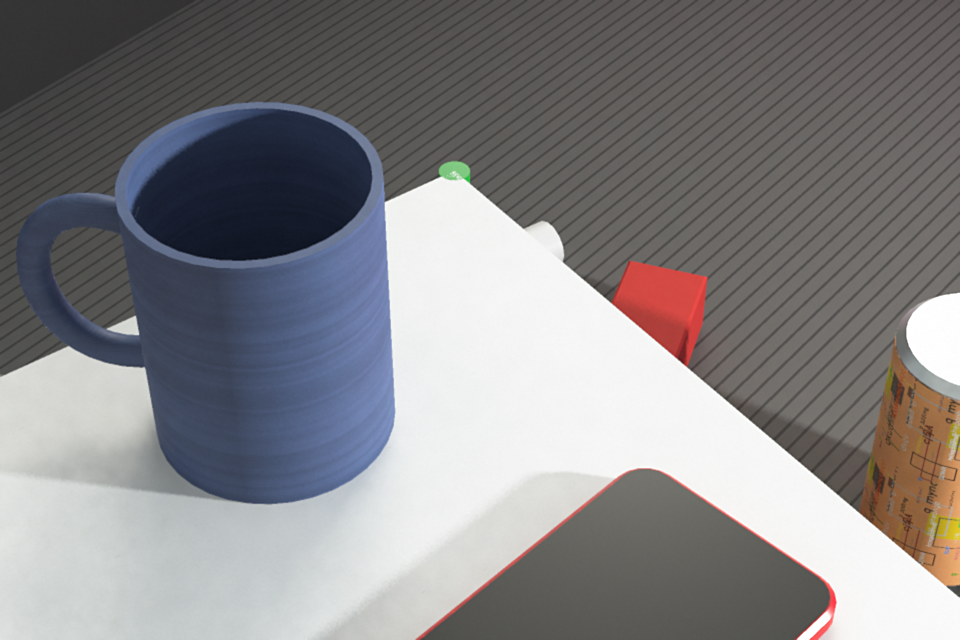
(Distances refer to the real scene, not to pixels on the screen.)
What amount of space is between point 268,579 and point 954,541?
1.229 feet

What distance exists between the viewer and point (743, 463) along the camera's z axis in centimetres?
54.8

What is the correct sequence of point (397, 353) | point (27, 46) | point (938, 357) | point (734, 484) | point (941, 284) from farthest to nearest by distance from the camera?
point (27, 46)
point (941, 284)
point (938, 357)
point (397, 353)
point (734, 484)

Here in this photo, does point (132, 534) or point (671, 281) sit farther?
point (671, 281)

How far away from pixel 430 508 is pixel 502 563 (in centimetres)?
3.0

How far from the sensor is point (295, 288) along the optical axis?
1.586 feet

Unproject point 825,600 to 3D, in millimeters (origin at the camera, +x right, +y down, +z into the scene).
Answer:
(95, 77, 499)

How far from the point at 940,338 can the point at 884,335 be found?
18.1cm

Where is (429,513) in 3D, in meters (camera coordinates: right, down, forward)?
(-0.015, 0.057, 0.534)

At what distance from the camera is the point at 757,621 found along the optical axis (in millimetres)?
494

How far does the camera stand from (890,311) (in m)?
0.94

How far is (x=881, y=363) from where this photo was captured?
91.3cm

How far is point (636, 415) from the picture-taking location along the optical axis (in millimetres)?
563

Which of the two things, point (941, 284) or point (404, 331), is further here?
point (941, 284)

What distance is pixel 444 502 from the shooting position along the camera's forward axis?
21.15 inches

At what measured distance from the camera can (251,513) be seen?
1.753 feet

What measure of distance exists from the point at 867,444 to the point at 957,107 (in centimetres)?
28.8
